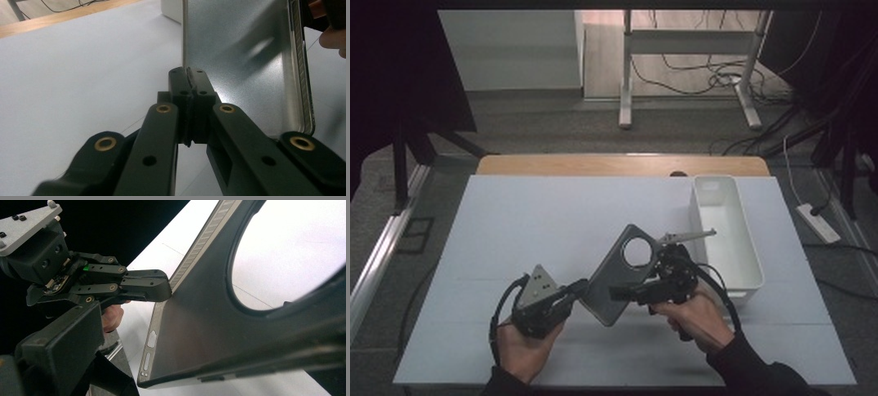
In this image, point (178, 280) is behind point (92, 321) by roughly 7.5 cm.
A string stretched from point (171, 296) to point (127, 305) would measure 23.9 cm.
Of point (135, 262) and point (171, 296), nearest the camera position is point (171, 296).
